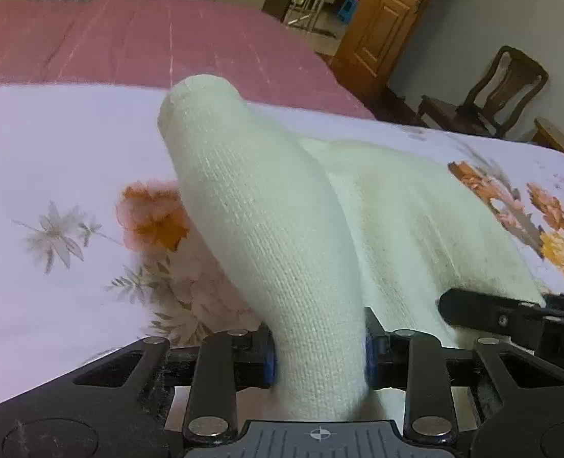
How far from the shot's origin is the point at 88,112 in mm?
299

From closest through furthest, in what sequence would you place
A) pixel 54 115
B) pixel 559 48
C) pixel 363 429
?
pixel 363 429 → pixel 54 115 → pixel 559 48

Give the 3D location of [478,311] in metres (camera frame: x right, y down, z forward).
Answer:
(0.099, 0.043, 0.174)

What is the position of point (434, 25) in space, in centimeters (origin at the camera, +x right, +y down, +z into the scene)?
(116.6, -161.7, 254.2)

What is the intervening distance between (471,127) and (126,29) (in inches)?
81.02

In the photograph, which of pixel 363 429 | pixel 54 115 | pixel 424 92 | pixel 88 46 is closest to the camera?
pixel 363 429

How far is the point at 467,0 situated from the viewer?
7.349 feet

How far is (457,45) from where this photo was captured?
2392 mm

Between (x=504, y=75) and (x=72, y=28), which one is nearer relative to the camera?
(x=72, y=28)

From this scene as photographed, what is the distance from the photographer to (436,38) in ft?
8.36

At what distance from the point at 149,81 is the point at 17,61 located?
485mm

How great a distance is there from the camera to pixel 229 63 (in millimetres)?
1193

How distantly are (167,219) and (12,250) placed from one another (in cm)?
11.5

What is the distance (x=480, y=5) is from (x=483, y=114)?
2.843 ft

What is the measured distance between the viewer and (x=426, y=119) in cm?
253.8

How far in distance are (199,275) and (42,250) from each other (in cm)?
11.6

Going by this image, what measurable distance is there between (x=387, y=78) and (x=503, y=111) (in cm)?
98.4

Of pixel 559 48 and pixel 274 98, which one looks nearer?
pixel 274 98

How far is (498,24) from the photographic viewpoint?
2050 millimetres

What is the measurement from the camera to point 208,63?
44.99 inches

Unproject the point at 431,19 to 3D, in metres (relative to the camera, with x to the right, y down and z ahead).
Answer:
(1.150, -1.685, 2.561)

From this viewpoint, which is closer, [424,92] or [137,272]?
[137,272]

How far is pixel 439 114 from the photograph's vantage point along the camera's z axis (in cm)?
224.2
